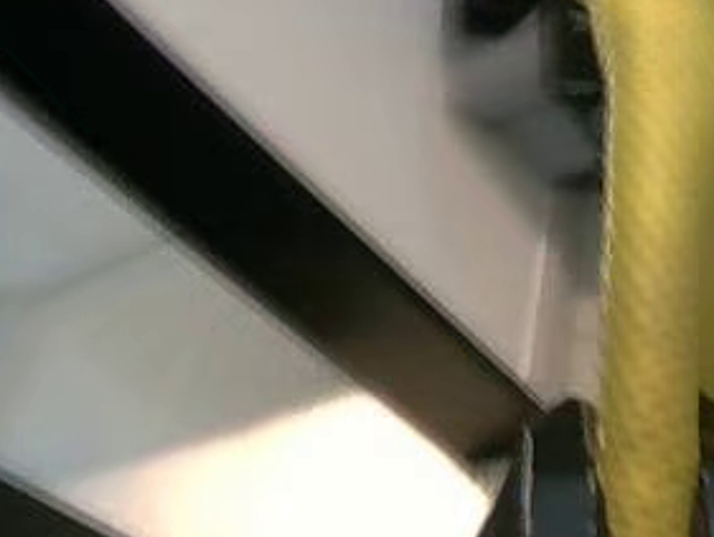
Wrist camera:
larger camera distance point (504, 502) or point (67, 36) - point (67, 36)
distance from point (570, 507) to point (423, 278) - 100.9 centimeters
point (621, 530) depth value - 7.4 centimeters
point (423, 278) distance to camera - 108.2 centimeters
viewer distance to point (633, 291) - 7.9 centimeters
